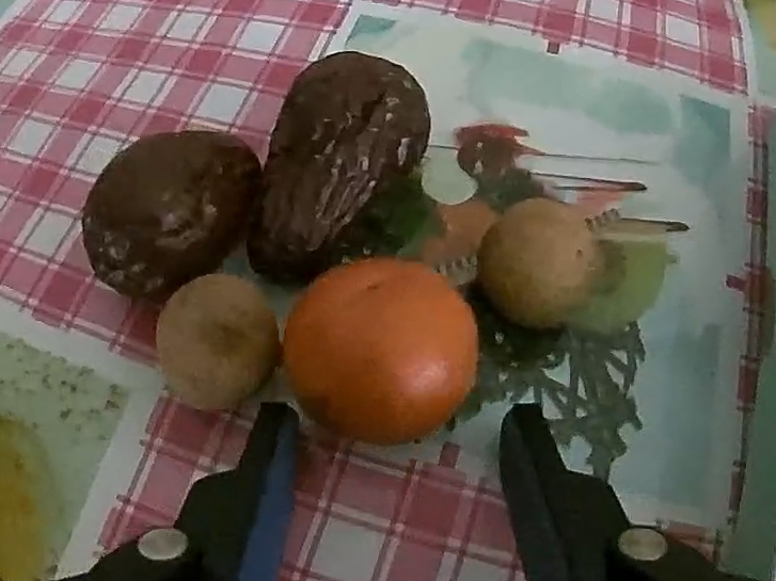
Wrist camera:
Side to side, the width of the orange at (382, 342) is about 3 cm.
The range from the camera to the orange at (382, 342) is 11 cm.
